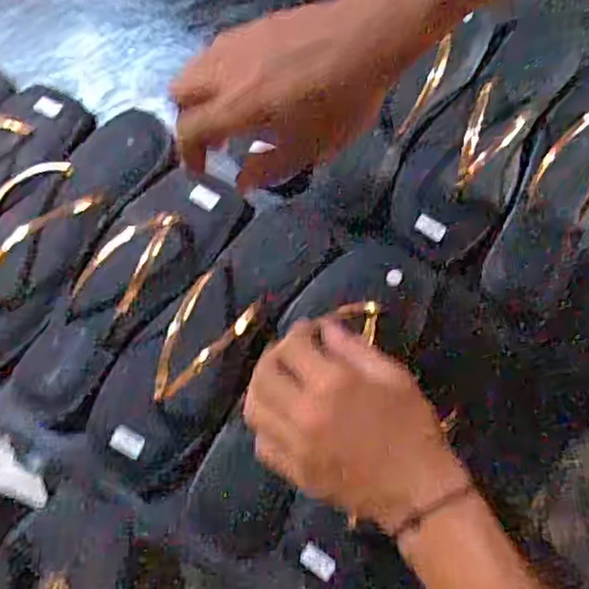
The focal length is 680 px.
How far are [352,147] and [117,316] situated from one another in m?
0.242

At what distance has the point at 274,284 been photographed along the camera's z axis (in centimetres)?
56.1

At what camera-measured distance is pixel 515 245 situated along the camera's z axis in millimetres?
570

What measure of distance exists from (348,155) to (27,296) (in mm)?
294

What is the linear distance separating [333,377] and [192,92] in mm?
352

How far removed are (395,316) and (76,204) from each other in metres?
0.282

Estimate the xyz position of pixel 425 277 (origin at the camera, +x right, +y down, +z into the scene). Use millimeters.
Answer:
(111, -15, 572)

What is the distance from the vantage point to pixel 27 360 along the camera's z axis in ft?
1.881

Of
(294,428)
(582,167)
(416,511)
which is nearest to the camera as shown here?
(416,511)

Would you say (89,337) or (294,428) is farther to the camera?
(89,337)

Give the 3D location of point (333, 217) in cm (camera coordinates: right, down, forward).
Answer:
(3.4, -6.6, 57.3)

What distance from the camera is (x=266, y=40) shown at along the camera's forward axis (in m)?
0.609

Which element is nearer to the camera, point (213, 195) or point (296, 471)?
point (296, 471)

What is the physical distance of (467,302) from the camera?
57.4 centimetres

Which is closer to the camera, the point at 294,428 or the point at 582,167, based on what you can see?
the point at 294,428

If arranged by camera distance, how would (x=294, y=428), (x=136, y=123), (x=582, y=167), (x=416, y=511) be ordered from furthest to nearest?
(x=136, y=123) → (x=582, y=167) → (x=294, y=428) → (x=416, y=511)

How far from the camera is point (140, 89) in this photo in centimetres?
63.1

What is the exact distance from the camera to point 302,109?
0.595 m

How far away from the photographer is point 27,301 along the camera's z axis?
57.8 centimetres

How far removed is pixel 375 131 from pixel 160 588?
39.9 centimetres

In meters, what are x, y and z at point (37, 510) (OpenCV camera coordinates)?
(-0.192, 0.162, 0.528)

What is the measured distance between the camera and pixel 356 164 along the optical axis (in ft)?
1.903

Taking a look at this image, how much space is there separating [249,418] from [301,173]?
0.814 feet
